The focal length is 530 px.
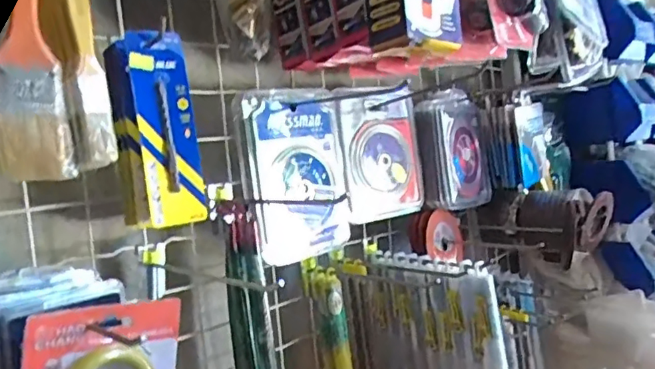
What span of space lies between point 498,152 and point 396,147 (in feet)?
0.76

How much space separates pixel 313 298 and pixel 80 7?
0.41m

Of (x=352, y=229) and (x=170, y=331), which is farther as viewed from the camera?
(x=352, y=229)

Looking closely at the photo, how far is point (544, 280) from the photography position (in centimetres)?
98.0

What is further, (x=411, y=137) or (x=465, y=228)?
(x=465, y=228)

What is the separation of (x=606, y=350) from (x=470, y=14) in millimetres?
630

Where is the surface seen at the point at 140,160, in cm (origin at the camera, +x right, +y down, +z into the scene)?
(-16.2, -2.0, 46.2)

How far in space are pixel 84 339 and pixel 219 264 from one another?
25.4 cm

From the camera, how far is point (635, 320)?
861 millimetres

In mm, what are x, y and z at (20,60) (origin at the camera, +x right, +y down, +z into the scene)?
(-176, -71, 306)

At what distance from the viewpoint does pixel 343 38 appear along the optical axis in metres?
0.53

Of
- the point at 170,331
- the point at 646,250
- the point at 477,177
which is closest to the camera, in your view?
the point at 170,331

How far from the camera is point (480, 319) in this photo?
59.3 cm

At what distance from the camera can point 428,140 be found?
74.4cm

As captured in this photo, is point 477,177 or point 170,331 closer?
point 170,331

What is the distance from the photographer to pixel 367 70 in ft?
2.28

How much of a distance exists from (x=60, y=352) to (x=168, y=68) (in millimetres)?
244

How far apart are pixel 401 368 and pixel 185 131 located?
425mm

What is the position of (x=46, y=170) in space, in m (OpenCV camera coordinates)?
(-0.169, -0.008, 0.321)

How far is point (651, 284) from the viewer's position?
1001mm

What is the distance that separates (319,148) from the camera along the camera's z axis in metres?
0.63

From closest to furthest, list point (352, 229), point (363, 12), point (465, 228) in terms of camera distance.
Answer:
point (363, 12)
point (352, 229)
point (465, 228)

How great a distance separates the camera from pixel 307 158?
0.62 metres
